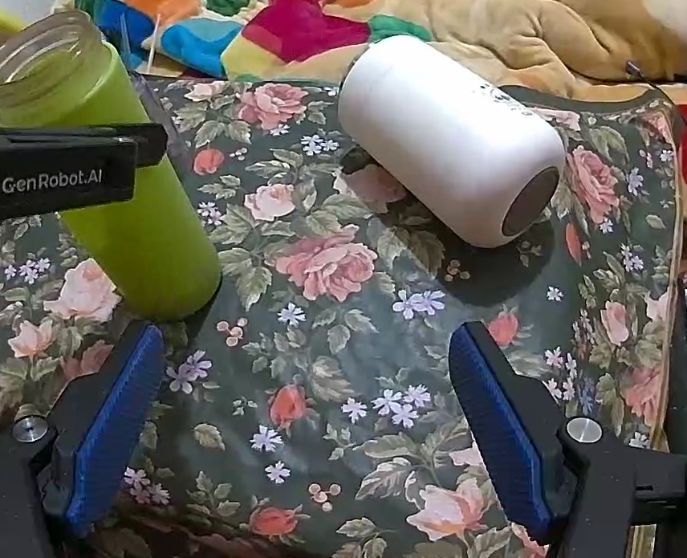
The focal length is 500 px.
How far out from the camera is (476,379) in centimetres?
10.6

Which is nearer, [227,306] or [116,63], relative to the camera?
[116,63]

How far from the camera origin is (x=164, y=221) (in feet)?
0.76

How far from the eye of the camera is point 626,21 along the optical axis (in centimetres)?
49.3

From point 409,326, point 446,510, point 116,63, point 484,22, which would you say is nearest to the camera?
point 116,63

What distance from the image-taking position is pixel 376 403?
255 millimetres

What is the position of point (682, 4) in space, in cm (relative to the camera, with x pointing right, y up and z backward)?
(44.6, 32.2, -45.1)

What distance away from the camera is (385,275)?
0.30 metres

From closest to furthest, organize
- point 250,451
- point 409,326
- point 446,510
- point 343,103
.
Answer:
point 446,510 → point 250,451 → point 409,326 → point 343,103

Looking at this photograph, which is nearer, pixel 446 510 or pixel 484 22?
pixel 446 510

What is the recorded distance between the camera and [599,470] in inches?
2.84

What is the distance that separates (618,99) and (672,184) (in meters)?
0.18

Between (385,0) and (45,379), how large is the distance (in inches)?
25.89

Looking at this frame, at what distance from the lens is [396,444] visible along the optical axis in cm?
24.2

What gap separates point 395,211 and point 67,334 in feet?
0.75

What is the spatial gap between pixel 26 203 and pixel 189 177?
0.835 ft

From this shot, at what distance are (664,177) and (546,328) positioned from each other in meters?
0.23

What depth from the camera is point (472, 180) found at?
9.63 inches

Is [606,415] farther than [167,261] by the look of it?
Yes

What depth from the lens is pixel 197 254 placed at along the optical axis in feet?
0.88

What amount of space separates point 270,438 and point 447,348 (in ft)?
0.34

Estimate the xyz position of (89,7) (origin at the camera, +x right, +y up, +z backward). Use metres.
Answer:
(-0.442, 0.464, -0.690)

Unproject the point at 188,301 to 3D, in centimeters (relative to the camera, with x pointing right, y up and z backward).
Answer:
(-8.9, -1.4, -28.0)
